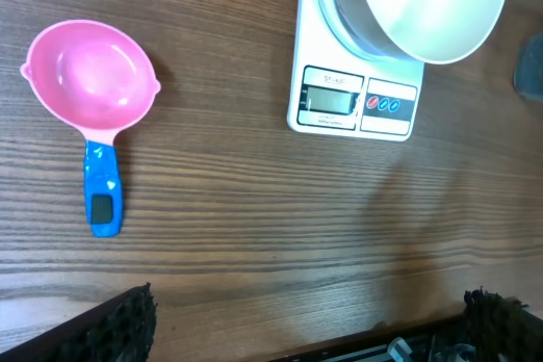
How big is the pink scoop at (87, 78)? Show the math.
Actual span: about 7.2 cm
Edges: (53, 113), (128, 38)
Span in the image = sqrt((128 - 53)^2 + (113 - 38)^2) = 106 px
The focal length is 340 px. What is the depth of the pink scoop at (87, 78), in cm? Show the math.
Distance from the camera = focal length * actual span / span in the image = 340 * 7.2 / 106 = 23.1 cm
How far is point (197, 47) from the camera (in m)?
0.28
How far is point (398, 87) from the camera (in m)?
0.36
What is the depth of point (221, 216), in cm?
32.4
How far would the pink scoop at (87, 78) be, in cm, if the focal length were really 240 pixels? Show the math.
Distance from the camera = focal length * actual span / span in the image = 240 * 7.2 / 106 = 16.3 cm
